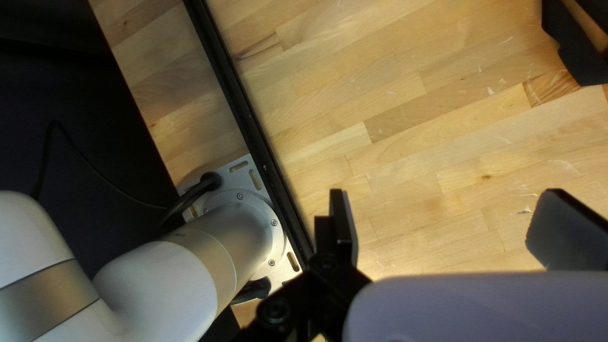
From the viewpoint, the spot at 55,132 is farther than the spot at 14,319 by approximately 517 mm.
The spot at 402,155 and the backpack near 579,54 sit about 188 mm from each other.
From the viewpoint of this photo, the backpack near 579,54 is 321 mm away.
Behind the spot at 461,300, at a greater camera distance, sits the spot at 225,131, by 359 mm.
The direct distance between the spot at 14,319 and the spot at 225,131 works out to 301 mm.
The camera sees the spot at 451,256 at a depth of 389 mm.
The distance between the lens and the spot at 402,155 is 382 mm.
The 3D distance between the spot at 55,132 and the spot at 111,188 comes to 154 mm.
